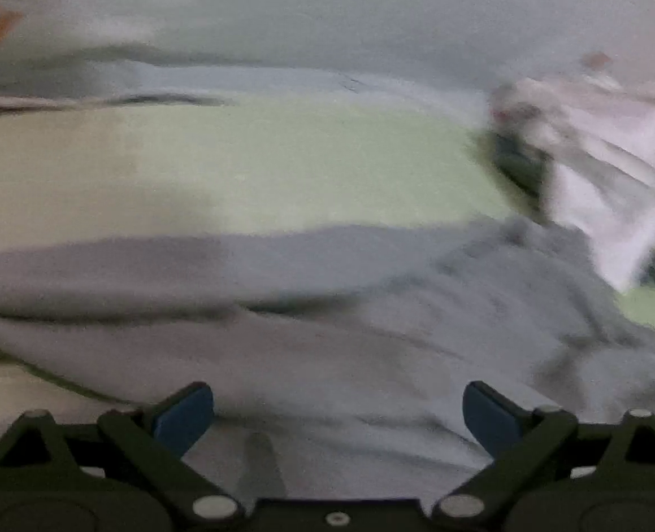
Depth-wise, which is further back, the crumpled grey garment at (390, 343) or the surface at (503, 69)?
The surface at (503, 69)
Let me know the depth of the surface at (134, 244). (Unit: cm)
~26 centimetres
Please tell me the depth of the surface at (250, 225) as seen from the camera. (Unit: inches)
~12 inches
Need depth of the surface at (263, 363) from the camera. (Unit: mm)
~218 millimetres
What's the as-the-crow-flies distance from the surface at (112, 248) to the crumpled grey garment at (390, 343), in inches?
~8 inches
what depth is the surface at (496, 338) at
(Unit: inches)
~11 inches
